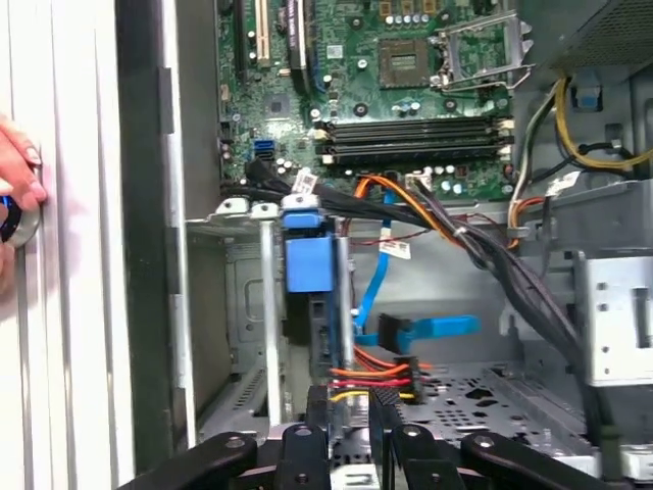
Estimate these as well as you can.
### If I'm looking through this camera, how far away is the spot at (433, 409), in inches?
11.0

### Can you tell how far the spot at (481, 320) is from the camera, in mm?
352

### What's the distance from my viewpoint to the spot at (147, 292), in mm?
185

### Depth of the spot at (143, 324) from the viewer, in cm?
18.5

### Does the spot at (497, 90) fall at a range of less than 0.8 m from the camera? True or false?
true

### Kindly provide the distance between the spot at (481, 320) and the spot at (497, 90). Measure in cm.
19.6

